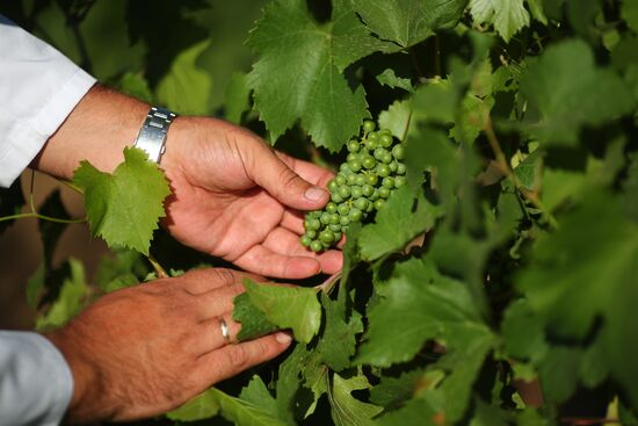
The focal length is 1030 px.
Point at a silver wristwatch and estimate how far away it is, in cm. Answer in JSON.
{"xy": [154, 132], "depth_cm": 84.7}
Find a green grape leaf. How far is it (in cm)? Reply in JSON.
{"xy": [415, 313], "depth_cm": 65.0}
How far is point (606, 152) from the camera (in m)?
0.605
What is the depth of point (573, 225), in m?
0.560
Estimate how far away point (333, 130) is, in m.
0.785
